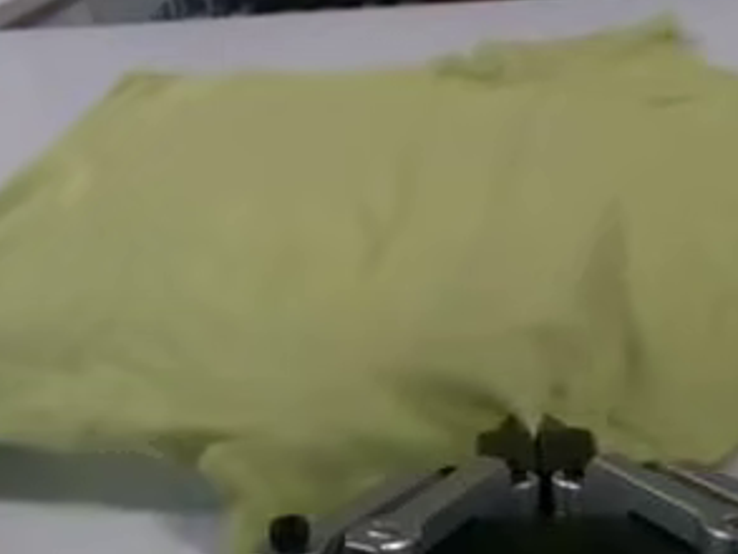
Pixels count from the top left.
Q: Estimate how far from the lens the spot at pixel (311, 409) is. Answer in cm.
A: Around 35.3cm.
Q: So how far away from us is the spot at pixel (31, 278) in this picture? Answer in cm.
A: Around 50.5cm.
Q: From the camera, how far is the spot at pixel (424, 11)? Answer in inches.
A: Around 29.3in.
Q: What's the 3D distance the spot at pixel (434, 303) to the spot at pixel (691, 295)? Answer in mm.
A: Around 120mm.
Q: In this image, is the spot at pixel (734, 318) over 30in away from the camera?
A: No.
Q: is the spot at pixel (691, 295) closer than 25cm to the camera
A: No.
